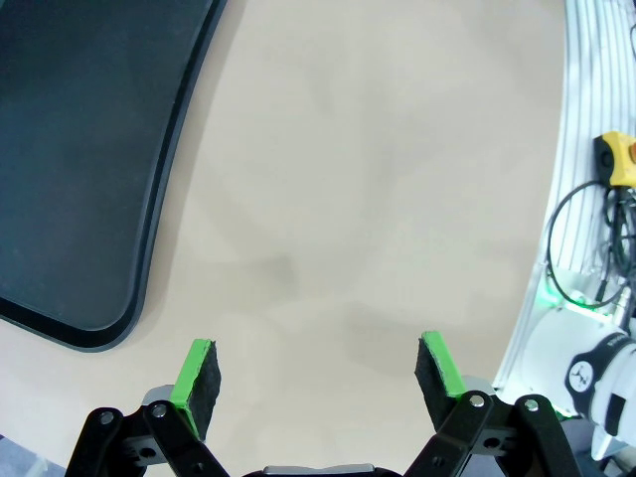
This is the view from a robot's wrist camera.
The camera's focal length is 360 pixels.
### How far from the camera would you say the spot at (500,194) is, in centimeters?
It's about 27.3 cm away.

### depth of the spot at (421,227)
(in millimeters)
The spot at (421,227) sits about 268 mm away.

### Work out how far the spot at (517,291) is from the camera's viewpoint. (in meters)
I'd estimate 0.286 m.

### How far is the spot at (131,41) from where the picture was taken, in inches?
The depth is 8.7 in.

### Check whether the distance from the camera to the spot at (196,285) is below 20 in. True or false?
True.

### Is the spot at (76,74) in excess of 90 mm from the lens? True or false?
True.

